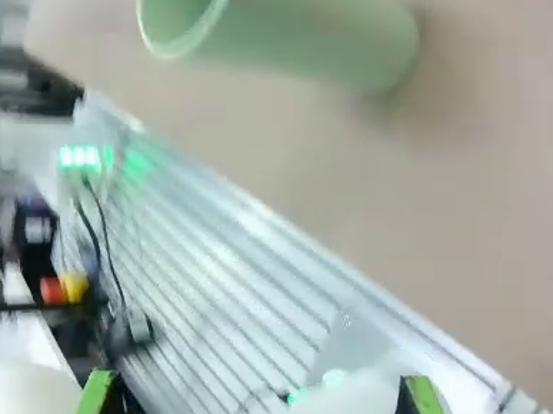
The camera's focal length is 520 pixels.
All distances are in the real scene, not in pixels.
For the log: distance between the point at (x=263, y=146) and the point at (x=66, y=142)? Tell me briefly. Around 0.634 metres, point to point.
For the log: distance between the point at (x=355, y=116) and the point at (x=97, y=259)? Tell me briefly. Around 0.739 metres, point to point.
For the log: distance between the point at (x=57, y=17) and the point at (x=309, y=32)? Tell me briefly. Around 0.753 metres, point to point.
